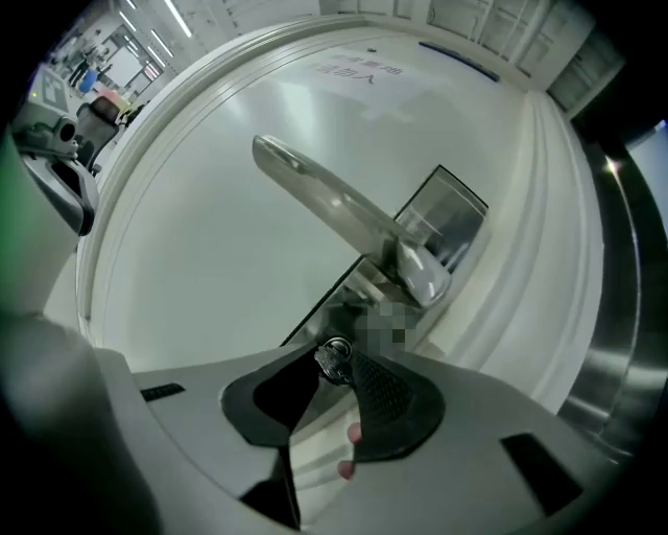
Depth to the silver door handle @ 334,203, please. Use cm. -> 6.8 cm
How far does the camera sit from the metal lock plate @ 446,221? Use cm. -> 12.3 cm
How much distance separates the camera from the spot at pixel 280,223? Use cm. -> 14.3 cm
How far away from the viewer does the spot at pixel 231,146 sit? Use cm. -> 16.6 cm
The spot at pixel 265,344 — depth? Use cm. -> 12.9 cm
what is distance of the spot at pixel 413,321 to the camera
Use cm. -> 11.5 cm
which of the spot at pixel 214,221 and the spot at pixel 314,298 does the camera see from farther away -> the spot at pixel 214,221
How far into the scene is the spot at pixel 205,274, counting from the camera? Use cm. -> 14.4 cm
